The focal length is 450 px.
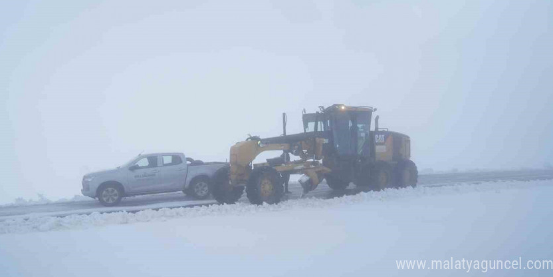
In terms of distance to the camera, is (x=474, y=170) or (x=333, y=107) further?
(x=474, y=170)

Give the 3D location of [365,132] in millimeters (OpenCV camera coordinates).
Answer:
(3665, -231, 18212)

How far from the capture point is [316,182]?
51.0 ft

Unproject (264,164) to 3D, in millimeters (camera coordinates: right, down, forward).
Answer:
(-392, 889, 15083)

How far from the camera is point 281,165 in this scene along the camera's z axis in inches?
598

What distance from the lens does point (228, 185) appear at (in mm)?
15432

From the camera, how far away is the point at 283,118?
15.4 metres

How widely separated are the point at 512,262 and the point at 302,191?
40.9 feet

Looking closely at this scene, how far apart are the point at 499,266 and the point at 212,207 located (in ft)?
27.7

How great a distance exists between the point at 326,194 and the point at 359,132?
9.17 feet

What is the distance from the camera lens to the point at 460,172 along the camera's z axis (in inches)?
1184

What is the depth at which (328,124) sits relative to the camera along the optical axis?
1714 centimetres

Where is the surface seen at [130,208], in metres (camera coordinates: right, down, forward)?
(-4.92, 2.34, 15.07)

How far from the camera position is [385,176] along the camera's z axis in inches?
706

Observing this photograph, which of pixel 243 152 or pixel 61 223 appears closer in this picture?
pixel 61 223

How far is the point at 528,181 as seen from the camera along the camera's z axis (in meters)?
19.4

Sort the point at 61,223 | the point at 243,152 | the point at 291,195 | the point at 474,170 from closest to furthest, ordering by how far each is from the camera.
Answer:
the point at 61,223, the point at 243,152, the point at 291,195, the point at 474,170

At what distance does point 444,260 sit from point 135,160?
12.6 meters

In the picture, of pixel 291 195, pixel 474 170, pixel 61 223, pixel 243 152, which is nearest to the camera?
pixel 61 223

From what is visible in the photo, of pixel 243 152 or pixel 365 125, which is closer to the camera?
pixel 243 152

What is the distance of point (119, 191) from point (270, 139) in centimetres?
582

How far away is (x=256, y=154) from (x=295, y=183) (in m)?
9.57

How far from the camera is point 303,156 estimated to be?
16.2 meters
